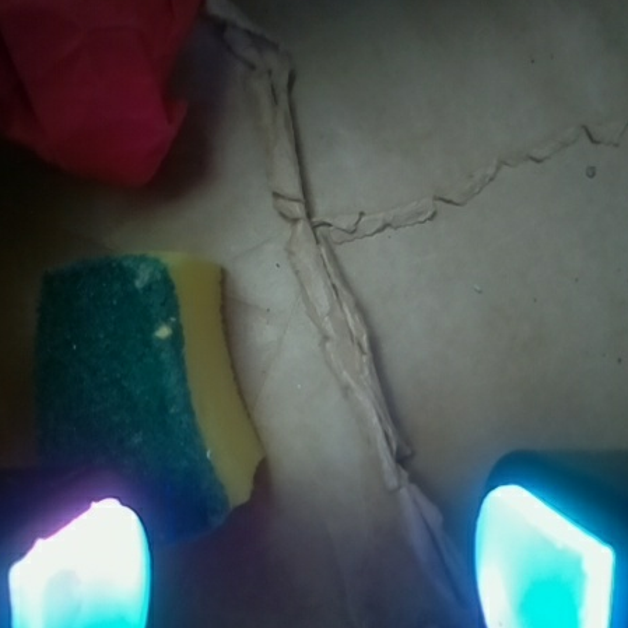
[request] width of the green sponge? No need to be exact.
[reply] Roughly 4 cm
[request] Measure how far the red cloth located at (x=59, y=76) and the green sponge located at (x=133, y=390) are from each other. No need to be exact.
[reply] Roughly 5 cm
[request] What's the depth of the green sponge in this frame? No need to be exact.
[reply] Roughly 8 cm
